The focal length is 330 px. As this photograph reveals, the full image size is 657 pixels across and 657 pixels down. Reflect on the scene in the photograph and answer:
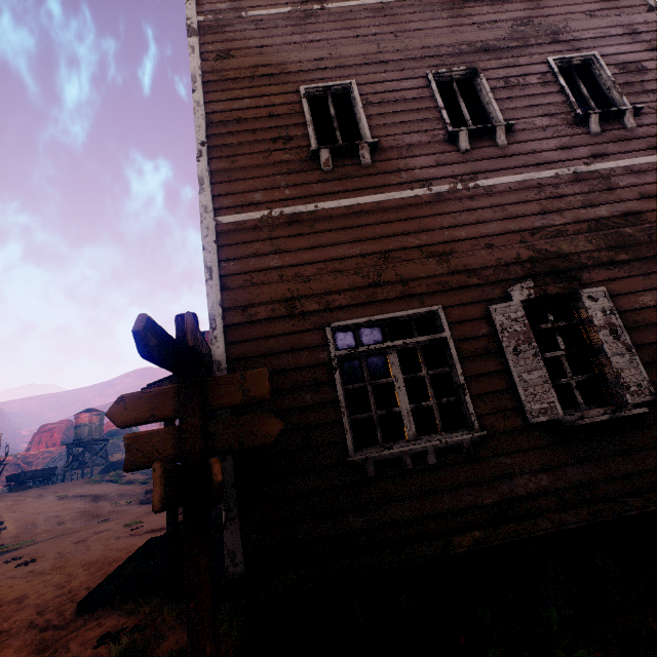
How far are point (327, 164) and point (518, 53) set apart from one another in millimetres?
3867

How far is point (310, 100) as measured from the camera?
517 centimetres

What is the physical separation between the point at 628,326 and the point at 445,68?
4643mm

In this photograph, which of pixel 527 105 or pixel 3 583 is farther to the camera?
pixel 3 583

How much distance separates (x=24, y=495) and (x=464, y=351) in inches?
1405

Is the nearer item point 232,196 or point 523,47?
point 232,196

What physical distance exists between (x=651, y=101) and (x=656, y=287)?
3264mm

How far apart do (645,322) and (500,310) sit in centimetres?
175

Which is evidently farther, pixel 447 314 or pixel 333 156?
pixel 333 156

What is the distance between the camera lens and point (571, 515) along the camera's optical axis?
3.20 metres

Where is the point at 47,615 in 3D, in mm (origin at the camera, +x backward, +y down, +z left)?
(-5879, 5135, 5025)

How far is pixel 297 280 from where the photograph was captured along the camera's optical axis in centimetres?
404

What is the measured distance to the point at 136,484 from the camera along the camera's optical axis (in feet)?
96.2

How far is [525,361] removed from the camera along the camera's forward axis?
371 centimetres

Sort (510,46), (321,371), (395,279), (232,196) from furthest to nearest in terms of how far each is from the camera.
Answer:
(510,46) → (232,196) → (395,279) → (321,371)

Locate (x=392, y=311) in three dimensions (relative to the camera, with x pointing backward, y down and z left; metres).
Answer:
(-3.93, -0.20, -0.77)

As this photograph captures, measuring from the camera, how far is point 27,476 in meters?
29.5

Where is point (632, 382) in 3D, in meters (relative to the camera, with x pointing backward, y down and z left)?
(-3.66, 0.60, -3.39)

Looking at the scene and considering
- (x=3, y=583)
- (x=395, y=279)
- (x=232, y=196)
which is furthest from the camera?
(x=3, y=583)

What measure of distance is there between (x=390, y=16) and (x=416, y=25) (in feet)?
1.54

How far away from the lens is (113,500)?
23484mm

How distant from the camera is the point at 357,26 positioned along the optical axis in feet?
18.0

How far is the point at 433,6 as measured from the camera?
5664 millimetres
